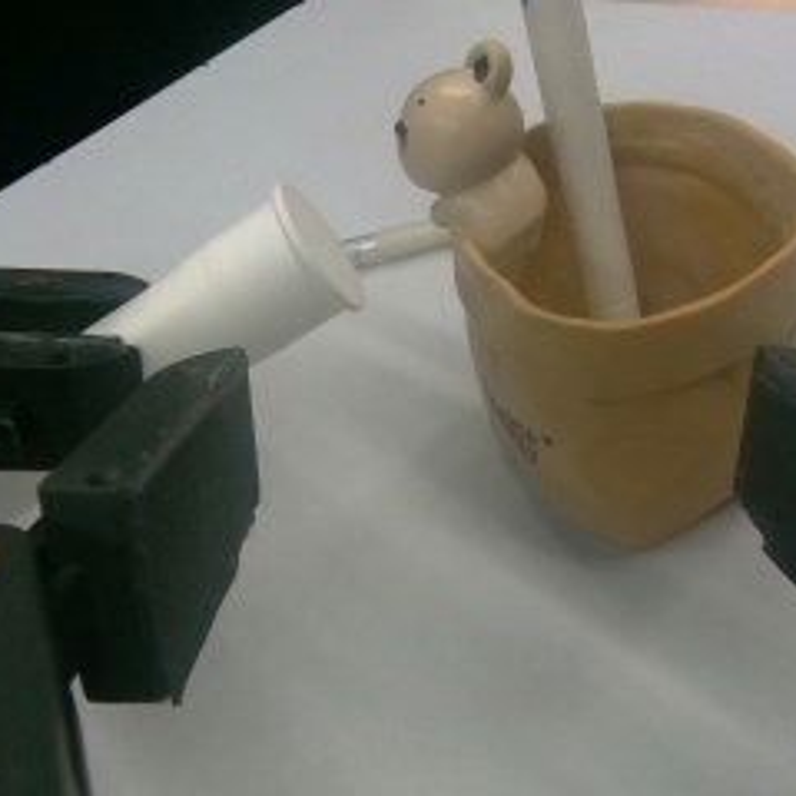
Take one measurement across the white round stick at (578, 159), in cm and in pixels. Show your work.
Physical size ≈ 1.2 cm
Edge pixels: (557, 164), (609, 153)
Size in pixels = √((609 − 557)² + (164 − 153)²) = 53 px
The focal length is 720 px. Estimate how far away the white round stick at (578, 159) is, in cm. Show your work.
Depth = focal length × physical size ÷ size in pixels = 720 × 1.2 ÷ 53 = 16.3 cm
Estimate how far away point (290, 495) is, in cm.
21.6
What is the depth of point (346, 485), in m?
0.213
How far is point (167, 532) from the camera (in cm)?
7.3
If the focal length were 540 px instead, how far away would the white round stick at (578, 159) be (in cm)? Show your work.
Depth = focal length × physical size ÷ size in pixels = 540 × 1.2 ÷ 53 = 12.2 cm
